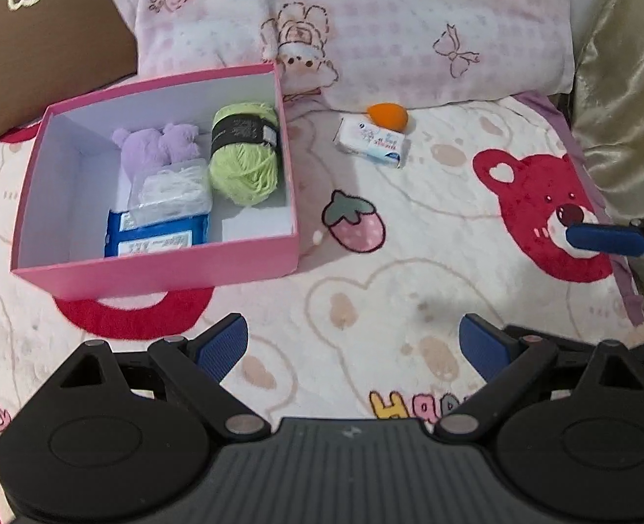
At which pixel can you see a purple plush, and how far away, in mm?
[160, 146], 394 mm

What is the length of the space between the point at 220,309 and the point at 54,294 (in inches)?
7.88

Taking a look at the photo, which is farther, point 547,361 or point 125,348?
point 125,348

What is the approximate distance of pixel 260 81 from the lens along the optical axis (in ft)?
1.220

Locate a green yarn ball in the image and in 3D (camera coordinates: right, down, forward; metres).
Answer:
(245,161), at (-0.078, -0.101, 0.356)

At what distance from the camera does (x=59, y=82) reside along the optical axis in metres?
0.401

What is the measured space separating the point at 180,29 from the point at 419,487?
0.478 metres

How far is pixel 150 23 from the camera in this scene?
344 mm

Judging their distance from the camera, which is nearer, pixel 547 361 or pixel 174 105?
pixel 547 361

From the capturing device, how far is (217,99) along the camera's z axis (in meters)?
0.386

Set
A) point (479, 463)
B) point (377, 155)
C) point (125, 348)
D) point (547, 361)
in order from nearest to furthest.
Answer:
point (479, 463)
point (547, 361)
point (125, 348)
point (377, 155)

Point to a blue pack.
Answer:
(155,239)

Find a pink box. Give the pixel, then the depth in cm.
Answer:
(150, 269), 31.0 cm

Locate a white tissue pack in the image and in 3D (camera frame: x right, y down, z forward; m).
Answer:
(371, 142), at (0.060, -0.147, 0.433)

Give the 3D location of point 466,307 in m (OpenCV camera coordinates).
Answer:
(0.158, 0.052, 0.380)

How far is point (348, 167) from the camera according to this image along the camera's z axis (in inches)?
17.37

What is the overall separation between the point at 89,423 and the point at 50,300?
1.361 feet

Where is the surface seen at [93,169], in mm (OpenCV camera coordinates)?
(-314, -119, 417)

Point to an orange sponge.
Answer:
(387, 115)

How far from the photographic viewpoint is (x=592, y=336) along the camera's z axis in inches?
14.70

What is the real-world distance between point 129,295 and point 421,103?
0.452 meters

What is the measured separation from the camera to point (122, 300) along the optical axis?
1.204 feet

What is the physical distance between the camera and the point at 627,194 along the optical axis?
1.979 feet
